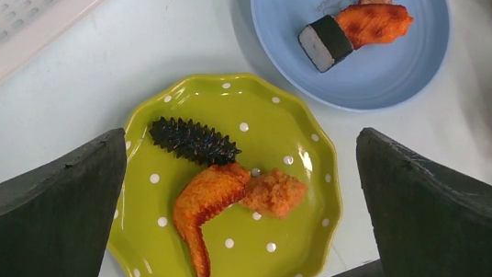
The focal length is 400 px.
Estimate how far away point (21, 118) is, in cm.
32.1
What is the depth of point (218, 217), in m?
0.323
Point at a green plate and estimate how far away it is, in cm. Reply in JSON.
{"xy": [265, 119], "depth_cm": 34.7}
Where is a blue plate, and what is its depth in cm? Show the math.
Pixel: (384, 73)
Opposite edges: (252, 12), (448, 12)
Size in pixels = 448 - 252 = 196 px
Physical size: about 19.5 cm
Distance from the camera = focal length * physical size / size in pixels = 400 * 19.5 / 196 = 39.8 cm
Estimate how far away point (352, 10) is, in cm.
36.8
